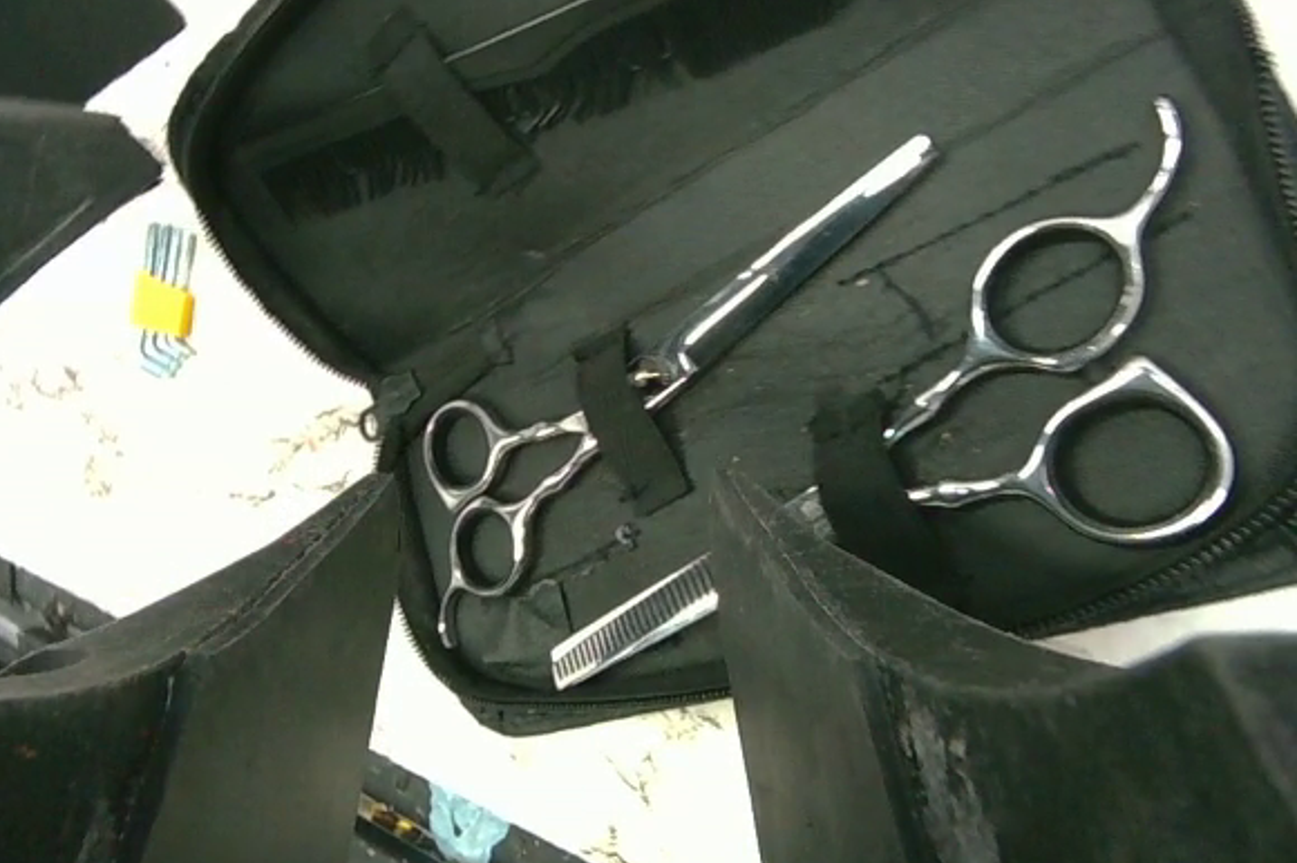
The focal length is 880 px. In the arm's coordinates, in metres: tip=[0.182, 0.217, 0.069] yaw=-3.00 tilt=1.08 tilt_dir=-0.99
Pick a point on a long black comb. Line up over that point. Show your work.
Long black comb: at (716, 1)
Spot straight below the gripper: (709, 476)
Offset right in the picture ≈ 0.017 m
Offset up in the picture ≈ 0.091 m
Picture right, in the arm's axes = (cos(yaw), sin(yaw)) = (cos(-3.00), sin(-3.00)) = (-0.990, -0.141)
Picture up, in the arm's axes = (-sin(yaw), cos(yaw)) = (0.141, -0.990)
Move = offset right * picture right + offset up * picture up = 0.017 * (-0.990, -0.141) + 0.091 * (0.141, -0.990) = (-0.004, -0.092) m
Goal = tip + move = (0.182, 0.217) + (-0.004, -0.092) = (0.178, 0.125) m
Distance to move = sqrt((-0.004)^2 + (-0.092)^2) = 0.092 m
Already lined up (within 0.02 m)? 0.092 >= 0.02, so no
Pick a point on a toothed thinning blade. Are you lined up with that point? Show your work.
Toothed thinning blade: at (638, 622)
Spot straight below the gripper: (709, 476)
Offset right in the picture ≈ -0.018 m
Offset up in the picture ≈ -0.033 m
Picture right, in the arm's axes = (cos(yaw), sin(yaw)) = (cos(-3.00), sin(-3.00)) = (-0.990, -0.141)
Picture up, in the arm's axes = (-sin(yaw), cos(yaw)) = (0.141, -0.990)
Move = offset right * picture right + offset up * picture up = -0.018 * (-0.990, -0.141) + (-0.033) * (0.141, -0.990) = (0.013, 0.035) m
Goal = tip + move = (0.182, 0.217) + (0.013, 0.035) = (0.195, 0.252) m
Distance to move = sqrt(0.013^2 + 0.035^2) = 0.037 m
Lined up (within 0.02 m)? 0.037 >= 0.02, so no
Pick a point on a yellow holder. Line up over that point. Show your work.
Yellow holder: at (164, 298)
Spot straight below the gripper: (709, 476)
Offset right in the picture ≈ -0.237 m
Offset up in the picture ≈ 0.062 m
Picture right, in the arm's axes = (cos(yaw), sin(yaw)) = (cos(-3.00), sin(-3.00)) = (-0.990, -0.141)
Picture up, in the arm's axes = (-sin(yaw), cos(yaw)) = (0.141, -0.990)
Move = offset right * picture right + offset up * picture up = -0.237 * (-0.990, -0.141) + 0.062 * (0.141, -0.990) = (0.243, -0.028) m
Goal = tip + move = (0.182, 0.217) + (0.243, -0.028) = (0.425, 0.189) m
Distance to move = sqrt(0.243^2 + (-0.028)^2) = 0.245 m
Already lined up (within 0.02 m)? 0.245 >= 0.02, so no
